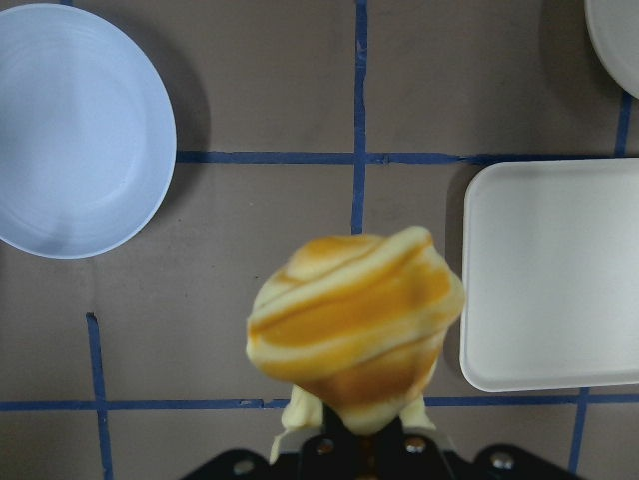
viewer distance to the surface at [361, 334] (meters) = 0.12
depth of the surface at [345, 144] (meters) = 0.41
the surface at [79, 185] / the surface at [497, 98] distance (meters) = 0.37
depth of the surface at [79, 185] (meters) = 0.40
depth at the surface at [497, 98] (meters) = 0.41
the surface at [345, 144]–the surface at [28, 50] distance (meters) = 0.27
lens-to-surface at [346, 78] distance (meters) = 0.40
